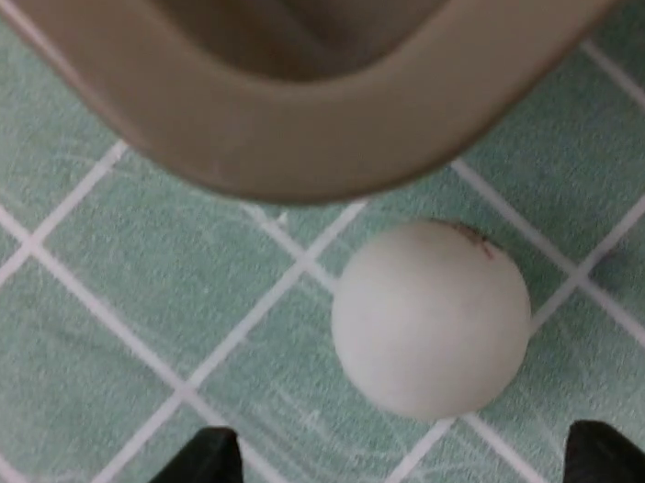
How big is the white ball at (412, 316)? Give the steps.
Real size ≈ 3.8 cm
Edges: (333, 301), (528, 339)
Size in pixels = √((528 − 333)² + (339 − 301)²) = 199 px
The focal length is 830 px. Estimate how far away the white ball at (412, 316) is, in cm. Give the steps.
Depth = focal length × real size / size in pixels = 830 × 3.8 / 199 = 15.8 cm
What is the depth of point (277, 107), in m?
0.097
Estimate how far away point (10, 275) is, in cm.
18.4
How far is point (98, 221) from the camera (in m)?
0.185
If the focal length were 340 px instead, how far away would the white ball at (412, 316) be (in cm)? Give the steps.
Depth = focal length × real size / size in pixels = 340 × 3.8 / 199 = 6.5 cm
